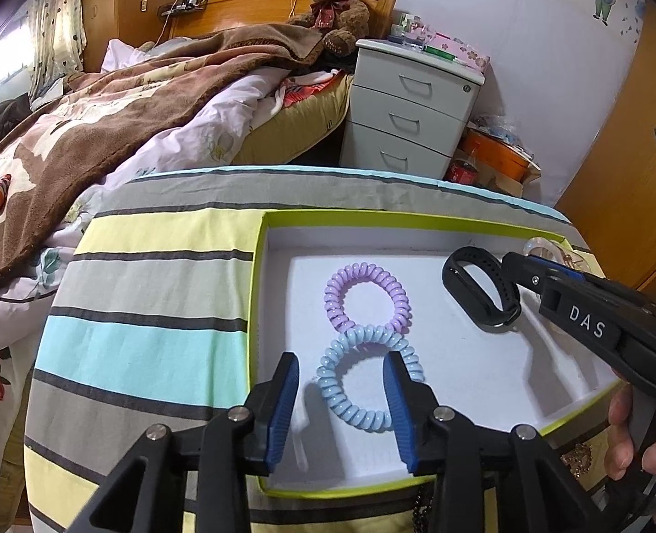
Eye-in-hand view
> If I'm looking through this camera, how far away is the surface at (378, 270)?
Options: 7 in | 10 in
7 in
> If I'm looking through this camera, how far away is the surface at (513, 141)?
Options: 37 in | 57 in
37 in
> If I'm looking through this camera, how far away is the surface at (173, 347)?
Options: 5 in | 11 in
5 in
> If I'm looking through this camera, how far away is the surface at (196, 96)?
Options: 20 in | 91 in | 9 in | 43 in
20 in
> If I'm looking through this camera, how far away is the surface at (197, 300)?
Options: 9 in | 3 in | 6 in | 4 in
6 in
> If I'm looking through this camera, how far away is the surface at (421, 116)?
Options: 99 in | 30 in | 55 in | 17 in
30 in
> Compute the depth of the surface at (305, 218) in camera coordinates.
Options: 7 in | 14 in | 30 in
7 in
